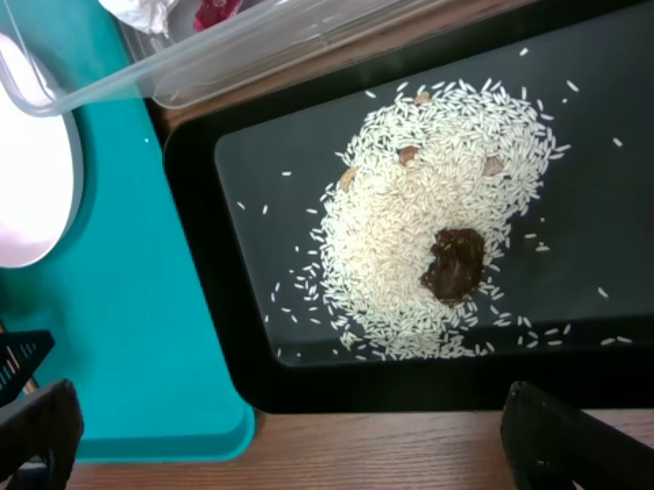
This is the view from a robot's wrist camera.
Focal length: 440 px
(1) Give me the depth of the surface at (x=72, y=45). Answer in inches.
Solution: approximately 9 inches
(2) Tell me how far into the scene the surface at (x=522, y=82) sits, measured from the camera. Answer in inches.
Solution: approximately 9 inches
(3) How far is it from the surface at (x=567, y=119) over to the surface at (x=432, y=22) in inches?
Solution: approximately 3 inches
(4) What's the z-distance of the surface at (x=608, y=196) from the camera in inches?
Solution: approximately 9 inches
